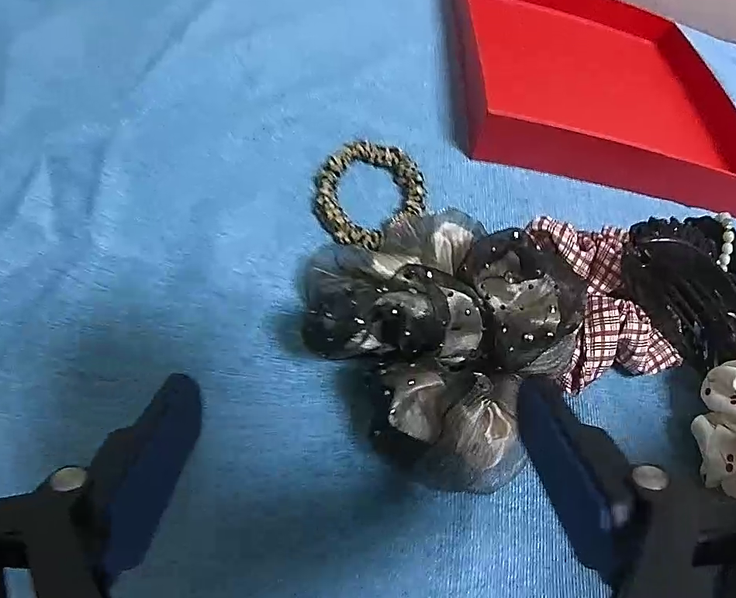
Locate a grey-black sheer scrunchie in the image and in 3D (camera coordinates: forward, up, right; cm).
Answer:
(440, 331), at (14.3, -1.0, 2.2)

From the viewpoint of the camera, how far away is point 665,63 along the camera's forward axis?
0.353m

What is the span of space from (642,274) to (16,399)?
0.256 metres

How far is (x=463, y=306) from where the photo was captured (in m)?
0.144

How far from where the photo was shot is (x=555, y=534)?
15.1 centimetres

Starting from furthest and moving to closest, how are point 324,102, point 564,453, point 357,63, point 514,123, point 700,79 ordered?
point 700,79 > point 357,63 > point 324,102 > point 514,123 > point 564,453

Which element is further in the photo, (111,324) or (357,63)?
(357,63)

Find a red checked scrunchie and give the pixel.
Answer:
(605,309)

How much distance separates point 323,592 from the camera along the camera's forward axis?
5.32 inches

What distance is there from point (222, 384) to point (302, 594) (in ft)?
0.264

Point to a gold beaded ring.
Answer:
(368, 192)

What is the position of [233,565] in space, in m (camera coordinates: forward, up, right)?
(0.136, -0.089, -0.043)

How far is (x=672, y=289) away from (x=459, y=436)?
11.9 cm

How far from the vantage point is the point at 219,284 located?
0.620 ft

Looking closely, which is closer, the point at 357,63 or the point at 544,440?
the point at 544,440

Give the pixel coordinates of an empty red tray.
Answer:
[589, 88]

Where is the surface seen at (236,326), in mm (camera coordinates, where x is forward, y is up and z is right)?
(181, -11, -51)

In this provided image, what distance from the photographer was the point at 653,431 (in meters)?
0.176

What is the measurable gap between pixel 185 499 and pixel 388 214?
0.150 metres

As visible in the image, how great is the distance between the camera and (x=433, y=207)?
22.6cm

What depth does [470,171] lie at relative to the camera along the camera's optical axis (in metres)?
0.242
